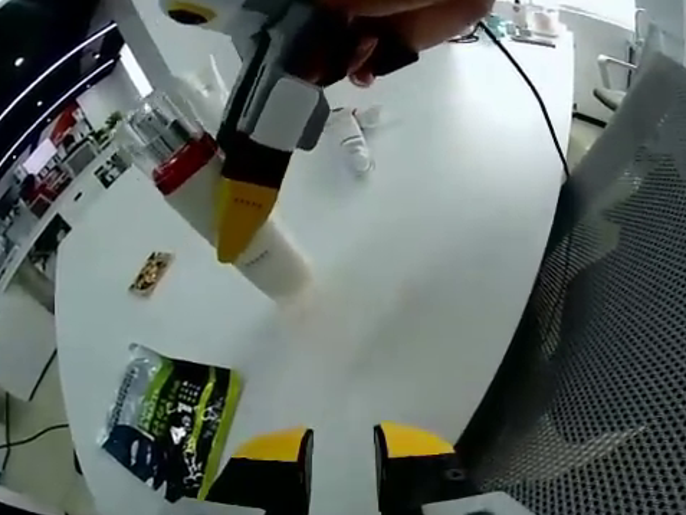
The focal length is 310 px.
<question>distance from camera to pixel (x=337, y=228)? No need to be exact.</question>
<answer>About 0.27 m.</answer>
<question>What is the direct line distance between the white table located at (x=439, y=256) and pixel (x=177, y=199)? No need to be exact.</question>
<answer>About 0.18 m.</answer>
<question>Estimate, in the real 3D scene, the distance from the small white tube located at (x=357, y=150) to pixel (x=514, y=249). No need to be exact.</question>
<answer>About 0.19 m.</answer>
